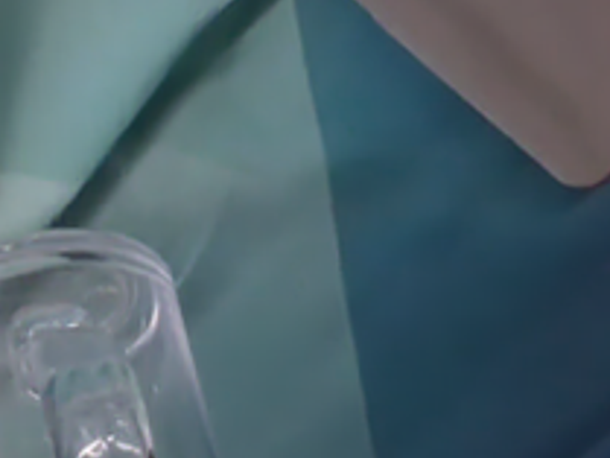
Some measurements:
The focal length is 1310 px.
(1) How much distance separates the camera from the spot at pixel 348,272? [millimeters] No need to be exact.
Solution: 373mm.
(2) Depth to the spot at pixel 450,287, please. [millimeters] No need to be exact.
Solution: It's about 383mm away.
(3) Which one is less deep in the scene, the spot at pixel 62,74 or the spot at pixel 287,319?
Solution: It looks like the spot at pixel 62,74 is nearer.
(4) What is the depth value of the spot at pixel 398,36? [millimeters] No need to be exact.
Solution: It's about 330mm away.
(5) What's the depth to the spot at pixel 208,336? [millimeters] No need to be exact.
Solution: Approximately 373mm.
(6) Compute the norm of the vector from the spot at pixel 287,319 to the spot at pixel 377,278. [millimeters] No need to be exact.
Solution: It comes to 28mm.
(7) At what distance from the camera does the spot at pixel 377,278 appear? [millimeters] No need to be exact.
Solution: Its depth is about 376mm.
